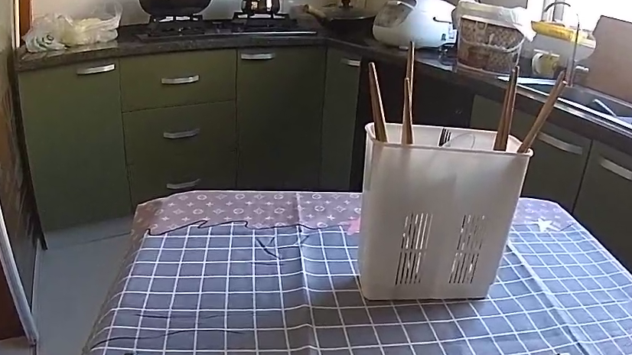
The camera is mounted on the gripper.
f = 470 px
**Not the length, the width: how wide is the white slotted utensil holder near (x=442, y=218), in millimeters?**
140 mm

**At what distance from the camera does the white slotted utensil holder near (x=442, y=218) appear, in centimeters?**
41 cm

